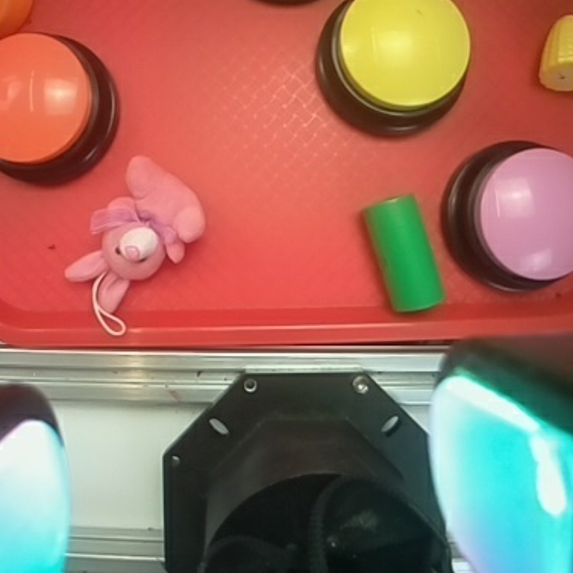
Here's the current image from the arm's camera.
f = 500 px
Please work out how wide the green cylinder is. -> ~3.0 centimetres
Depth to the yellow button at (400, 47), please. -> ~27.0 centimetres
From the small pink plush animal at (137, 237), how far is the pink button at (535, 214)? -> ~21.7 centimetres
